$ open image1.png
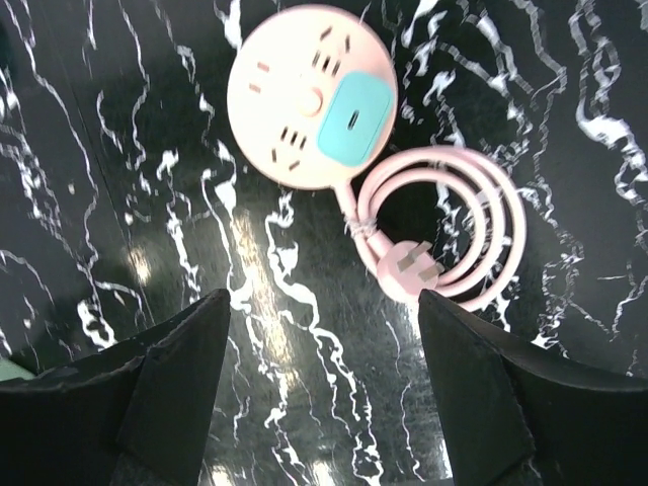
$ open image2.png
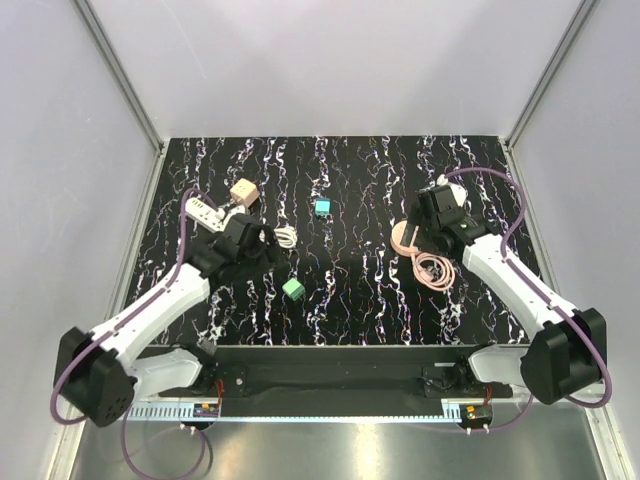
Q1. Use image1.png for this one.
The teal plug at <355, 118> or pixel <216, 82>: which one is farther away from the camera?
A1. Pixel <216, 82>

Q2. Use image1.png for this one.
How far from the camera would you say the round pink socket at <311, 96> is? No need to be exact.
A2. About 0.23 m

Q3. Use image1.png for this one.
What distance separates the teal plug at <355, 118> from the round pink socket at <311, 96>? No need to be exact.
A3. About 0.05 m

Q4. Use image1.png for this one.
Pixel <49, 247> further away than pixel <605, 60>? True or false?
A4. True

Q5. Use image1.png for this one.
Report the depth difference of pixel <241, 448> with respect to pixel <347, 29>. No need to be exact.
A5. About 0.11 m

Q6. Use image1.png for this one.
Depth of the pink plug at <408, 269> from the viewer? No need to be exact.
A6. About 0.25 m

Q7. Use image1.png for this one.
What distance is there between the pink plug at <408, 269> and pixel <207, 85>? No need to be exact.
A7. About 0.18 m

